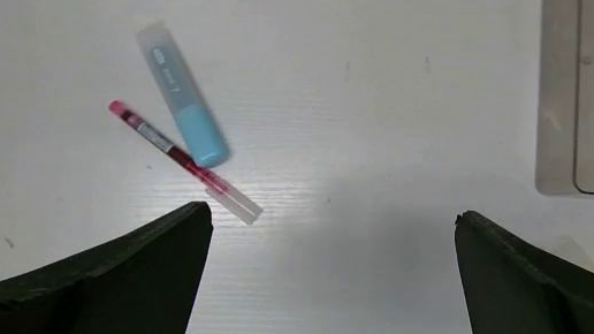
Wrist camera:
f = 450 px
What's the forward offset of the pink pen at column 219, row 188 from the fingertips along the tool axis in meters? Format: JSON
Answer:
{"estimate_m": 0.121}
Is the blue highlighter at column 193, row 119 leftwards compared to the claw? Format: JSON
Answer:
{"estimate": true}
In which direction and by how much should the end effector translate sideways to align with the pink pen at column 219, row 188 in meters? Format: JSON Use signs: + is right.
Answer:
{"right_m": -0.093}
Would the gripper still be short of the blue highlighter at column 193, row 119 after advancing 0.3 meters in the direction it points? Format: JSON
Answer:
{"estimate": false}
